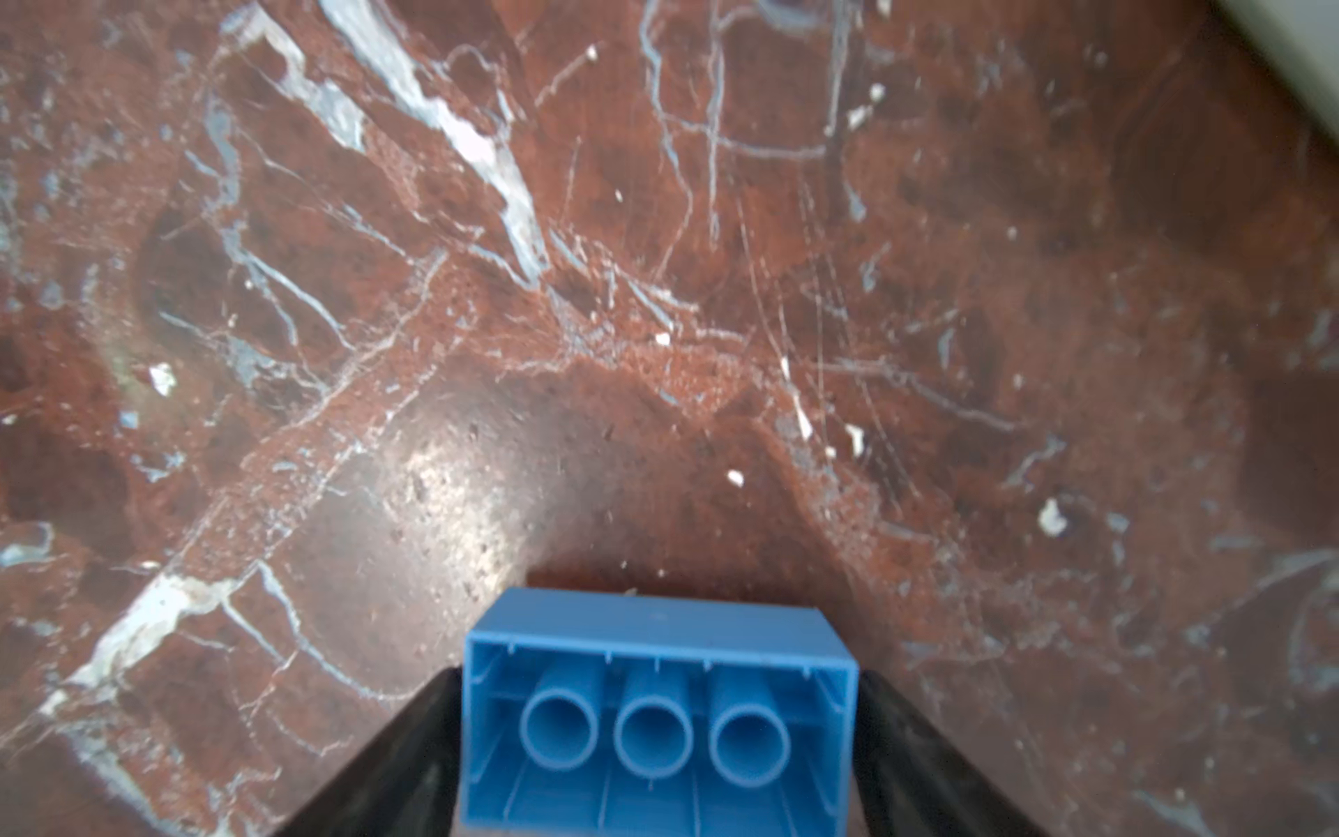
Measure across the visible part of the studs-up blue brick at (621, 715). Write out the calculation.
True span ≈ 6.3 cm
Opposite edges: (463, 705), (852, 731)
Span in pixels = √((852 − 463)² + (731 − 705)²) = 390 px
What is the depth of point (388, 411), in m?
0.100
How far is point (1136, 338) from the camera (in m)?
0.094
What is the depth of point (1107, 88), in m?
0.092
